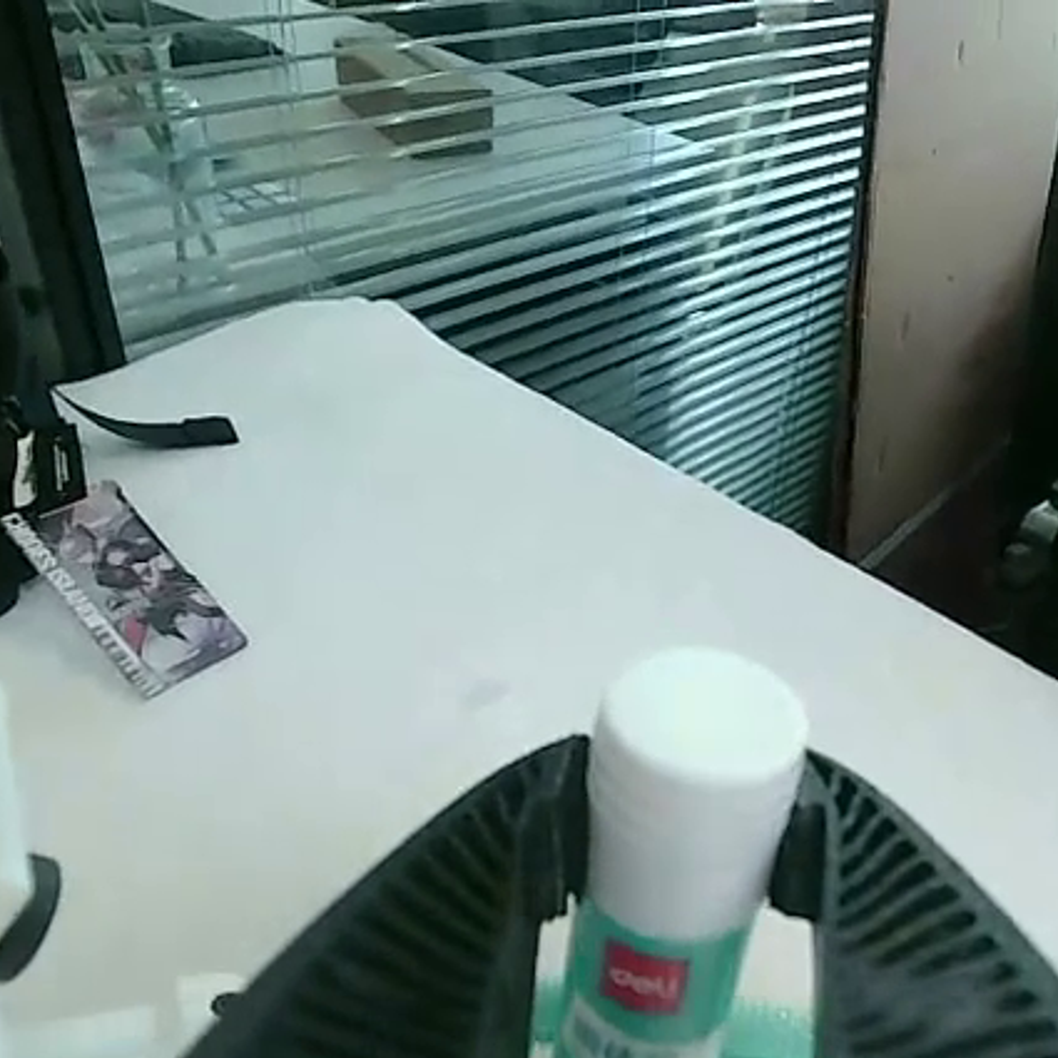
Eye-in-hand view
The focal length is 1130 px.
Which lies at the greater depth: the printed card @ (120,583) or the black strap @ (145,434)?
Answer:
the black strap
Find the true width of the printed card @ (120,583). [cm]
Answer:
about 4.3 centimeters
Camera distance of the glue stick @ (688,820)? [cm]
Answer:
about 12.1 centimeters
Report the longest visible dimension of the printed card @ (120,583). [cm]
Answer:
about 7.7 centimeters
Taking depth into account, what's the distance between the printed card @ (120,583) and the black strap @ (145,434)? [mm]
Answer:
about 143 millimeters
